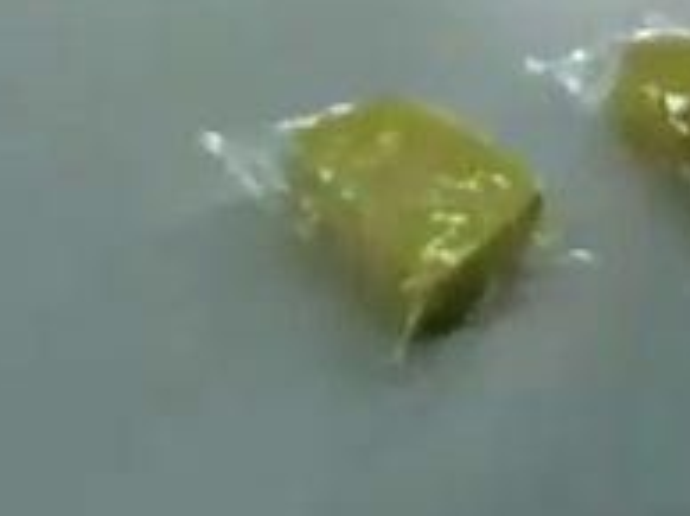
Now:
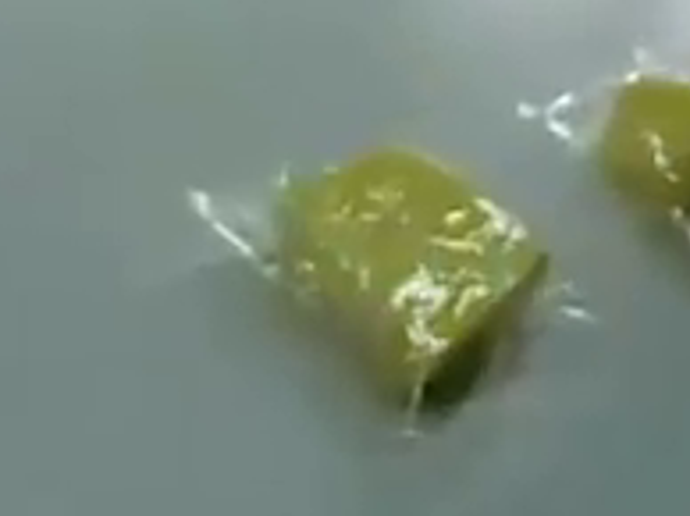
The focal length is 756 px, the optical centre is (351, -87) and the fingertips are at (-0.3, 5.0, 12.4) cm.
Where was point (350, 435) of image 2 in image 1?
[349, 365]
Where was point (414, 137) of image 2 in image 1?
[419, 88]
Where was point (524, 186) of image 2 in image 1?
[532, 139]
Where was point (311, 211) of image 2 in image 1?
[314, 153]
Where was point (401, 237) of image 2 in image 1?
[401, 177]
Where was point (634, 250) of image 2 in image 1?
[641, 204]
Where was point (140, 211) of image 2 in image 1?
[158, 156]
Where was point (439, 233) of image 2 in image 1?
[439, 173]
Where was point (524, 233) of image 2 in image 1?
[517, 171]
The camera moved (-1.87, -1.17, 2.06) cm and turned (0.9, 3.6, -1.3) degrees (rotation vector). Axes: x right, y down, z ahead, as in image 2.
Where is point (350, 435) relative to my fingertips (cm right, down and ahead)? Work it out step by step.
Match in image 1: (349, 365)
Lens distortion: significant, but it mostly cancels in the depth
With the camera's turn undone = (349, 365) rotated by (-0.9, -3.6, 1.3) degrees = (291, 382)
Parallax in x = 291 − 350 = -59 px
Pixels from centre = 291 − 351 = -60 px
Depth = (focal length × move right − pixels from centre × move ahead) / parallax = (756 × (-1.87) − (-60) × 2.06) / (-59) = (-1413.72 − (-123.6)) / (-59) = -1290.12 / (-59) = 21.9 cm
Right of the camera ≈ 0.0 cm
Down from the camera ≈ 18.3 cm
From the fingertips = (right, down, depth) − fingertips = (0.0, 18.3, 21.9) − (-0.3, 5.0, 12.4) = (0.3, 13.3, 9.5) cm
If I closed now, would that point be between the fingertips? no
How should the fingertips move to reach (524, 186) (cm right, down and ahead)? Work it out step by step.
Match in image 1: (532, 139)
Lens distortion: significant, but it mostly cancels in the depth
With the camera's turn undone = (532, 139) rotated by (-0.9, -3.6, 1.3) degrees = (478, 153)
Parallax in x = 478 − 524 = -46 px
Pixels from centre = 478 − 351 = 127 px
Depth = (focal length × move right − pixels from centre × move ahead) / parallax = (756 × (-1.87) − 127 × 2.06) / (-46) = (-1413.72 − 261.62) / (-46) = -1675.34 / (-46) = 36.4 cm
Right of the camera ≈ 8.9 cm
Down from the camera ≈ 14.0 cm
From the fingertips = (right, down, depth) − fingertips = (8.9, 14.0, 36.4) − (-0.3, 5.0, 12.4) = (9.2, 9.0, 24.0) cm
If I closed now, would that point be between the fingertips? no
